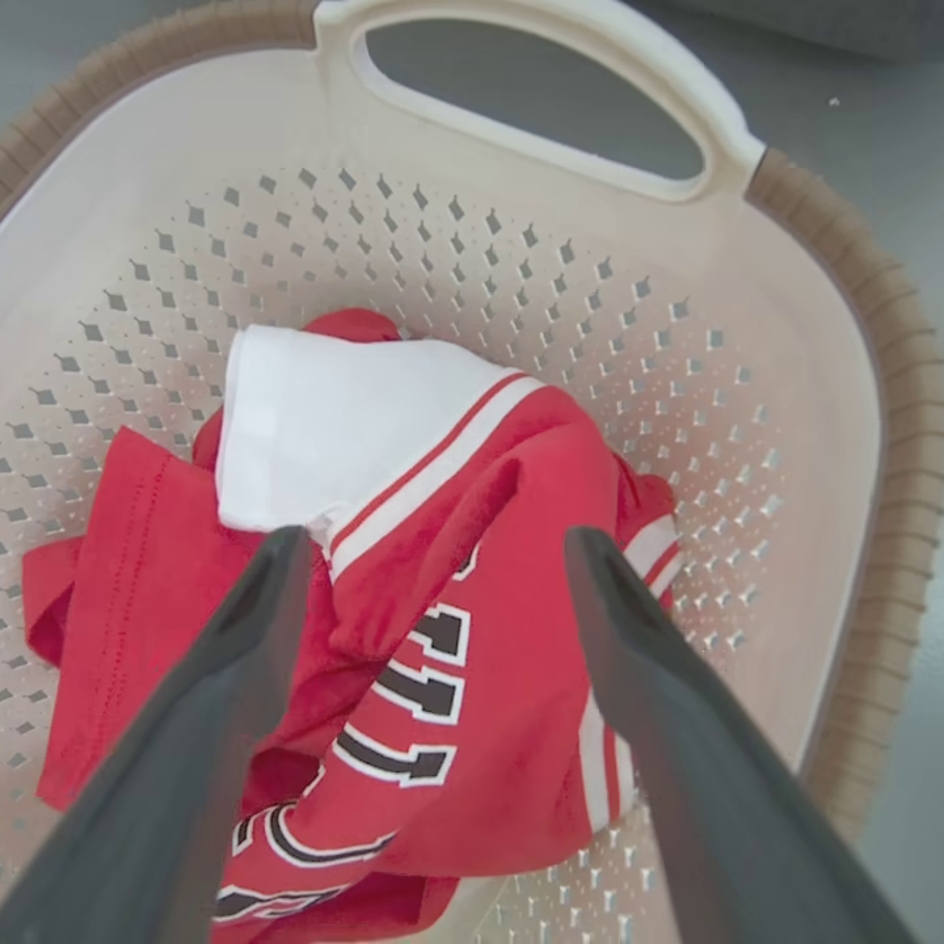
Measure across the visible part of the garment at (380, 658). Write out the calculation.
Physical size ≈ 18.5 cm
Opposite edges: (115, 439), (593, 835)
Apparent size = sqrt((593 - 115)^2 + (835 - 439)^2) = 621 px
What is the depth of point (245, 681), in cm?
7.8
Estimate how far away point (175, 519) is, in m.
0.199
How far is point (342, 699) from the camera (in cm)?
19.1
